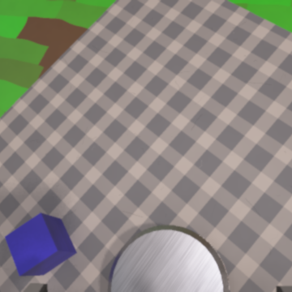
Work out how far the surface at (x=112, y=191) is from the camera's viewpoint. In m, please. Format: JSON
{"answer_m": 0.292}
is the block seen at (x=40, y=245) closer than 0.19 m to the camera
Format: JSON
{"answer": false}
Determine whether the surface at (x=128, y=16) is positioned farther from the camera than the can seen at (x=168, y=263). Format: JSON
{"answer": true}
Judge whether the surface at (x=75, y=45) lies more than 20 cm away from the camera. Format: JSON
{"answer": true}
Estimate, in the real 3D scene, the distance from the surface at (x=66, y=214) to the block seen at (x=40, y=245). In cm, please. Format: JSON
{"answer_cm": 4.5}
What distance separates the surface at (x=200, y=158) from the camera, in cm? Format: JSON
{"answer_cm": 28.2}
